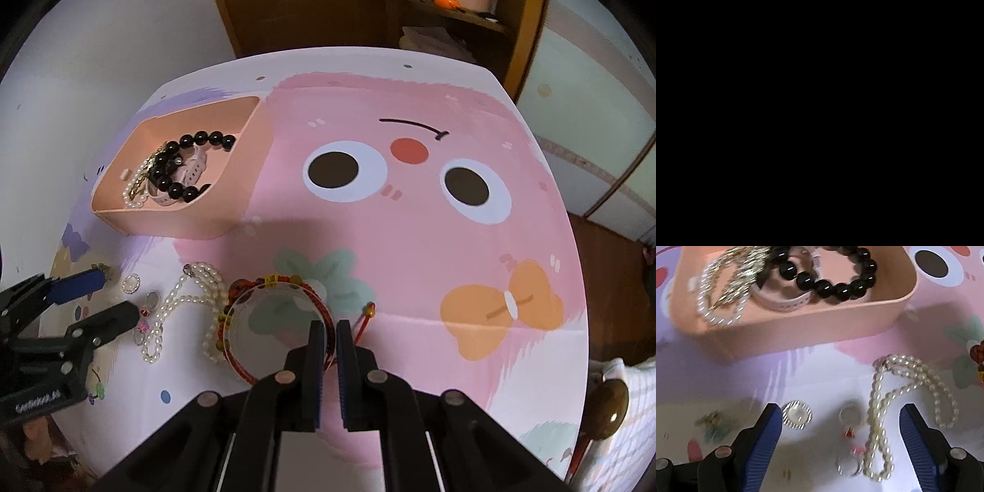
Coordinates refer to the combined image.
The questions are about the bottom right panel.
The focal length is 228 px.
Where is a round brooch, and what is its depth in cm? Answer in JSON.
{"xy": [797, 414], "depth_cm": 15.0}
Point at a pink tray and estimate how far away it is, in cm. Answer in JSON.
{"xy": [802, 329], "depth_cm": 14.3}
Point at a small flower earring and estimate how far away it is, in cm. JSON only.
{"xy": [714, 421], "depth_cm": 14.1}
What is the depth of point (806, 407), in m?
0.153
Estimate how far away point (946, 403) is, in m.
0.162
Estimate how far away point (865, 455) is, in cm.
14.3
